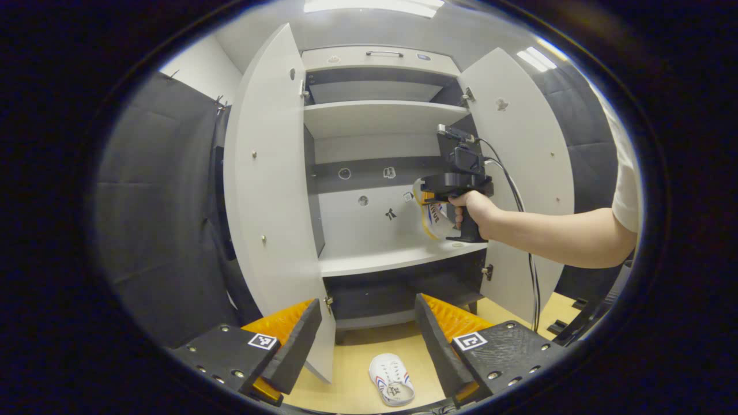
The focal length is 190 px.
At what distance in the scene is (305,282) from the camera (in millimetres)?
301

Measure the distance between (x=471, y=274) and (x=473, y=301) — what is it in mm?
120

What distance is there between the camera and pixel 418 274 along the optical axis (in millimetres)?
681

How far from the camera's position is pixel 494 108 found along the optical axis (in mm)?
331

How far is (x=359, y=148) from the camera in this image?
2.133 ft

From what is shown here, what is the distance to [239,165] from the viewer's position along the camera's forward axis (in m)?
0.145

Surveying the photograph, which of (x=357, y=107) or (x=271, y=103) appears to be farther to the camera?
(x=357, y=107)

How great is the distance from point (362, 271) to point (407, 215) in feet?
1.126

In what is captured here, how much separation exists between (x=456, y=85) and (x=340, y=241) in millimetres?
776

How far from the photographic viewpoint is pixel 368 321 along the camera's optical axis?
42.8 cm

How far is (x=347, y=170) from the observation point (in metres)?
0.653

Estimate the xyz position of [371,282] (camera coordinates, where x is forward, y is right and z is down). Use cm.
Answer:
(66.4, 0.5, 32.7)

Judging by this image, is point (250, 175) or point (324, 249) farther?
point (324, 249)

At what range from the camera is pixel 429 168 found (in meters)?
0.683

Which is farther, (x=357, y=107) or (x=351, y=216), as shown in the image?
(x=351, y=216)

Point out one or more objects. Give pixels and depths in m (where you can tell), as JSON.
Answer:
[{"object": "floor", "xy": [351, 369]}, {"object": "metal handle", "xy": [383, 53]}, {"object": "booth wall", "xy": [155, 219]}, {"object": "white shoe cabinet", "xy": [380, 117], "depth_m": 0.502}, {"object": "black cable", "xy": [536, 290]}]

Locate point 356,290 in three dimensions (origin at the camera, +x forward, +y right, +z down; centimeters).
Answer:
(62.0, -5.3, 34.3)

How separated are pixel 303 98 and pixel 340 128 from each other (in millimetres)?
199
